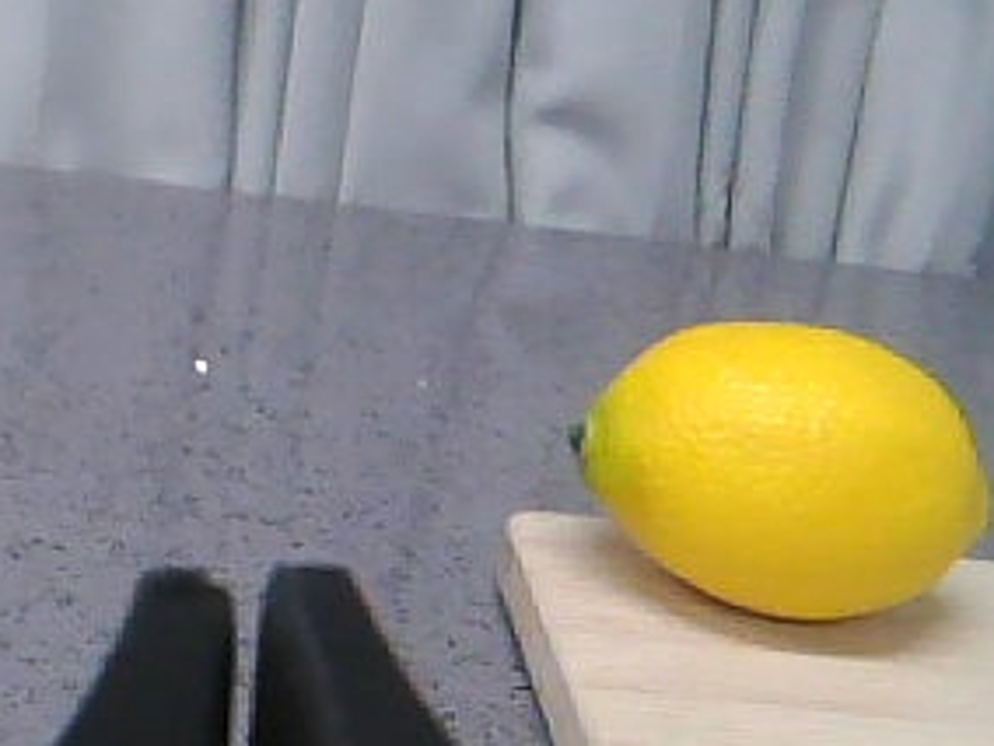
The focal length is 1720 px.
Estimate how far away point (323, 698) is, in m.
0.094
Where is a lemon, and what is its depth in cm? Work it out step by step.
Pixel: (789, 464)
Edges: (667, 341), (919, 594)
Apparent size = sqrt((919 - 667)**2 + (594 - 341)**2) = 357 px
Actual size ~ 7.5 cm
Depth = focal length * actual size / apparent size = 1720 * 7.5 / 357 = 36.1 cm
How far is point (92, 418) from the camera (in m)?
0.493
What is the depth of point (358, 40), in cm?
71.7
